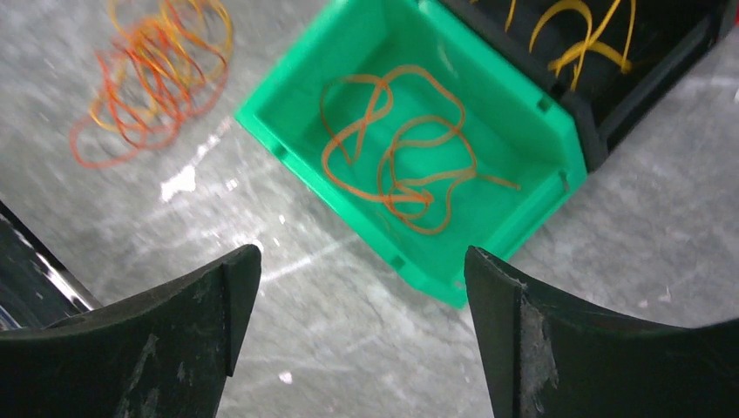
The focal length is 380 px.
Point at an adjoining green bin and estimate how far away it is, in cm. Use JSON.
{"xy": [368, 37], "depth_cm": 25.2}
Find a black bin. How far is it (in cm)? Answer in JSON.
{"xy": [681, 26], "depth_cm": 23.3}
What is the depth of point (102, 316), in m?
0.083
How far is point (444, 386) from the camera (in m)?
0.285
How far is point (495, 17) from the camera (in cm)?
26.6
